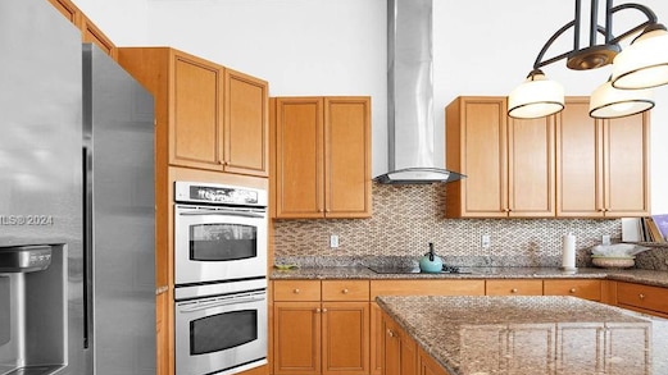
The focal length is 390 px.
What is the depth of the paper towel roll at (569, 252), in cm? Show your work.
Edge pixels: (569, 233), (568, 271)
True size ≈ 34.2 cm
Size in pixels = √((569 − 568)² + (271 − 233)²) = 38 px
Depth = focal length × true size ÷ size in pixels = 390 × 34.2 ÷ 38 = 351.0 cm
